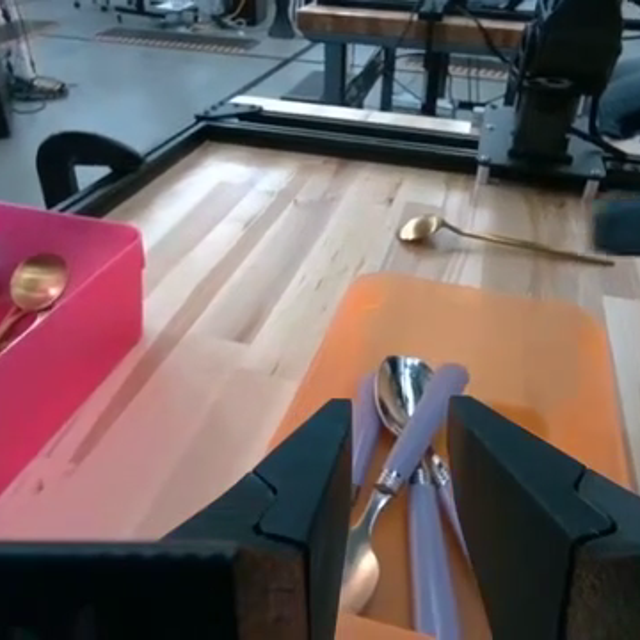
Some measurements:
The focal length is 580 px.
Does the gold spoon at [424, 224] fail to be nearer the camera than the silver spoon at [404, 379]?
yes
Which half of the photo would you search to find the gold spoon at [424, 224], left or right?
right
